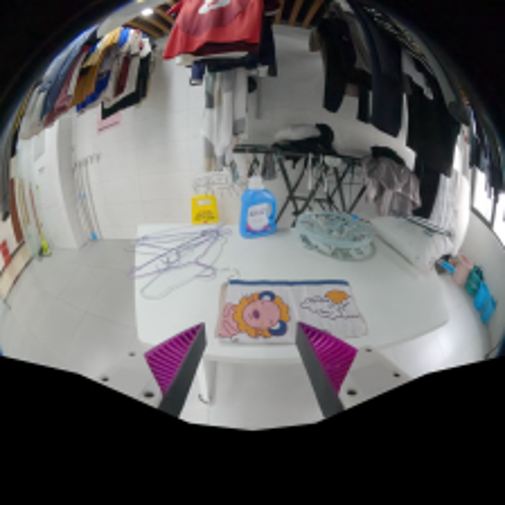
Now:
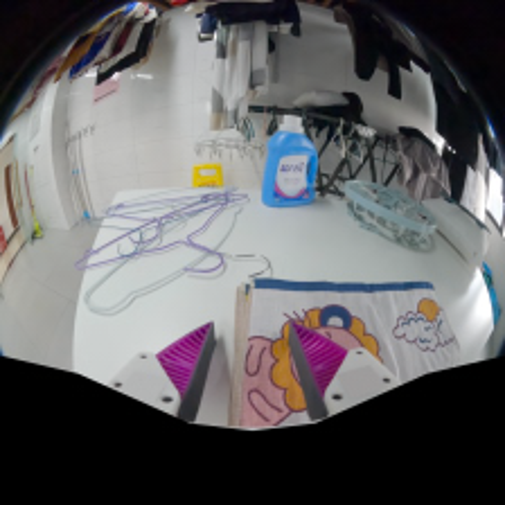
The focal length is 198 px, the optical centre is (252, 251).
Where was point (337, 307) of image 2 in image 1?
[268, 292]
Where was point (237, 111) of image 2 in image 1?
[225, 157]
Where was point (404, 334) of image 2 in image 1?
[308, 307]
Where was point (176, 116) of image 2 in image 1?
[175, 151]
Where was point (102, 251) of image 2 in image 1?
[144, 267]
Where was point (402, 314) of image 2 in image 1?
[310, 296]
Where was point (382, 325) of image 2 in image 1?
[293, 300]
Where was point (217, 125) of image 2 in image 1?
[209, 167]
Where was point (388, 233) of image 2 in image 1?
[326, 250]
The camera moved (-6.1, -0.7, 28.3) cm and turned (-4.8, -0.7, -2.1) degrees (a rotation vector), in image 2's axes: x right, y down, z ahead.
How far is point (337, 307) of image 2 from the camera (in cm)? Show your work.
In image 1: (268, 292)
Lens distortion: too large to triangulate
Depth ≈ 22.6 cm
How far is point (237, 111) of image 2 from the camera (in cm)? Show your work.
In image 1: (225, 157)
Lens distortion: too large to triangulate
Depth ≈ 72.9 cm
